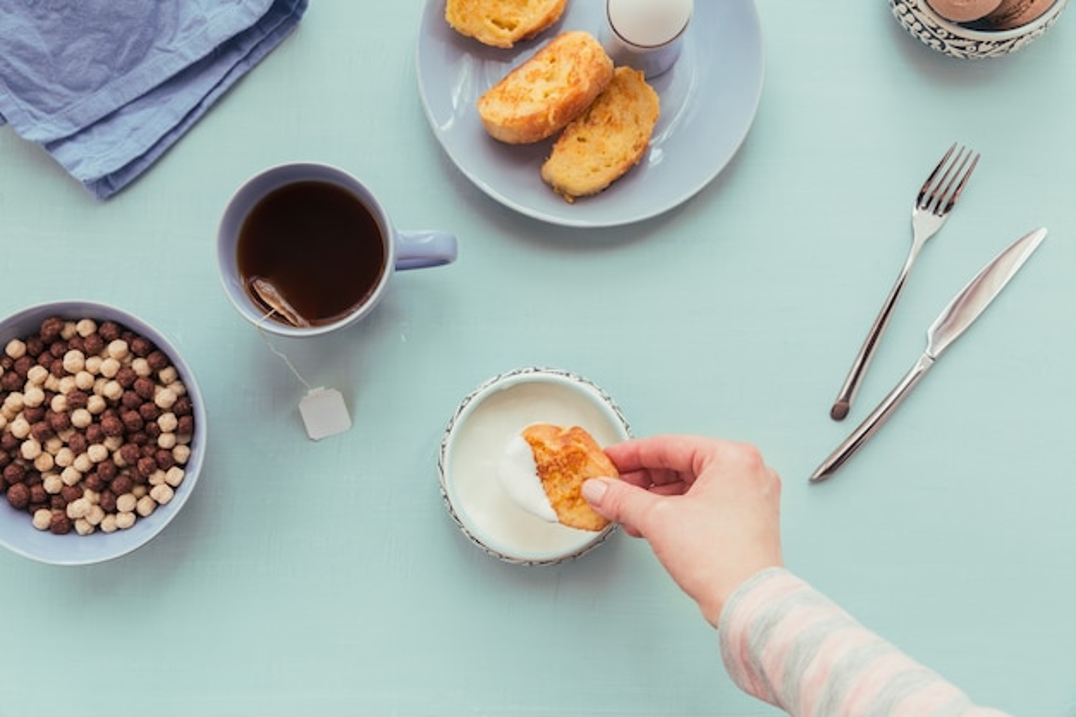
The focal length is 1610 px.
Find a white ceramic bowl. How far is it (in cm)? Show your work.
Pixel: (490, 441)
Edges: (490, 554), (547, 368)
Span in the image = √((547 - 490)² + (554 - 368)²) = 195 px
True span ≈ 11.9 cm
Distance from the camera = focal length · true span / span in the image = 1610 · 11.9 / 195 = 98.3 cm
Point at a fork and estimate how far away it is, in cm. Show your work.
Pixel: (920, 232)
Edges: (834, 418), (961, 147)
Span in the image = √((961 - 834)² + (418 - 147)²) = 299 px
True span ≈ 19.1 cm
Distance from the camera = focal length · true span / span in the image = 1610 · 19.1 / 299 = 102.8 cm
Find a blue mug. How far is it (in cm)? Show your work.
Pixel: (305, 257)
Edges: (217, 248), (456, 250)
Span in the image = √((456 - 217)² + (250 - 248)²) = 239 px
True span ≈ 14.1 cm
Distance from the camera = focal length · true span / span in the image = 1610 · 14.1 / 239 = 95.0 cm
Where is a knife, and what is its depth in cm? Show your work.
Pixel: (939, 341)
Edges: (817, 482), (1037, 229)
Span in the image = √((1037 - 817)² + (482 - 229)²) = 335 px
True span ≈ 21.3 cm
Distance from the camera = focal length · true span / span in the image = 1610 · 21.3 / 335 = 102.4 cm
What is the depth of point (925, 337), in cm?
102.6
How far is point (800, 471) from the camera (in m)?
1.018
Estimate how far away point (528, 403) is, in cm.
99.5
